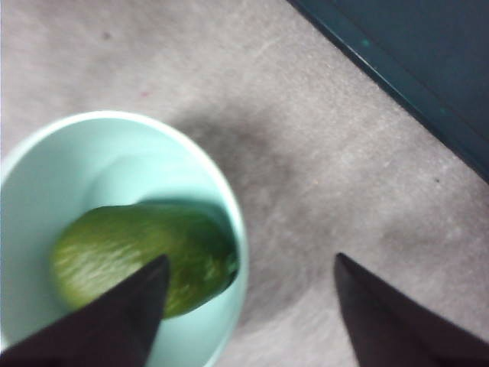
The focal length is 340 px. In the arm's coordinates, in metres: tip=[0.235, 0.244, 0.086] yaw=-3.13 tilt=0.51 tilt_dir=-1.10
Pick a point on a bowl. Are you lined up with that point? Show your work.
Bowl: at (229, 199)
Going straight down, the gripper lands at: (279, 248)
Gap right in the picture ≈ -0.011 m
Gap up in the picture ≈ 0.023 m
Picture right, in the arm's axes = (cos(yaw), sin(yaw)) = (cos(-3.13), sin(-3.13)) = (-1.000, -0.012)
Picture up, in the arm's axes = (-sin(yaw), cos(yaw)) = (0.012, -1.000)
Move = gap right × picture right + gap up × picture up = -0.011 × (-1.000, -0.012) + 0.023 × (0.012, -1.000) = (0.011, -0.023) m
New position = tip + move = (0.235, 0.244) + (0.011, -0.023) = (0.246, 0.221) m
Distance to move = √(0.011² + (-0.023)²) = 0.025 m
Lined up (within 0.02 m)? 0.025 ≥ 0.02, so no
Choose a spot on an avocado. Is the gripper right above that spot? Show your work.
Avocado: at (134, 256)
Going straight down, the gripper lands at: (279, 248)
Gap right in the picture ≈ -0.052 m
Gap up in the picture ≈ 0.000 m
Picture right, in the arm's axes = (cos(yaw), sin(yaw)) = (cos(-3.13), sin(-3.13)) = (-1.000, -0.012)
Picture up, in the arm's axes = (-sin(yaw), cos(yaw)) = (0.012, -1.000)
Move = gap right × picture right + gap up × picture up = -0.052 × (-1.000, -0.012) + 0.000 × (0.012, -1.000) = (0.052, 0.001) m
New position = tip + move = (0.235, 0.244) + (0.052, 0.001) = (0.287, 0.245) m
Distance to move = √(0.052² + 0.001²) = 0.052 m
Lined up (within 0.02 m)? 0.052 ≥ 0.02, so no
